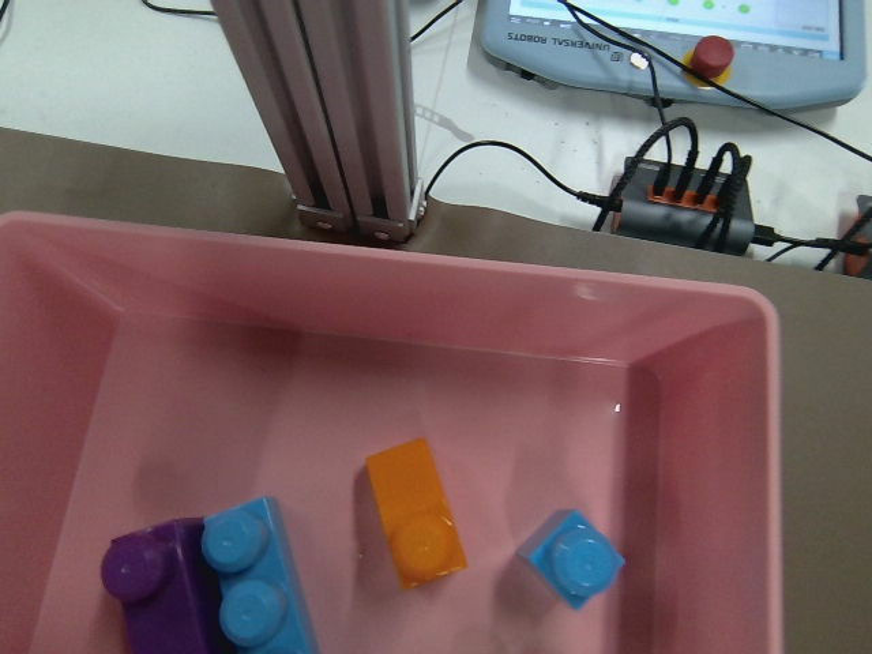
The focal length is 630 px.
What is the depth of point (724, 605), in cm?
24.7
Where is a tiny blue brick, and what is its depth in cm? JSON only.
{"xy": [570, 555], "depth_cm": 26.0}
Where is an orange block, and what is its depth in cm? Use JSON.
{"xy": [403, 477], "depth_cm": 30.4}
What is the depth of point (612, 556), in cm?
26.3
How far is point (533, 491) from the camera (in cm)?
32.3
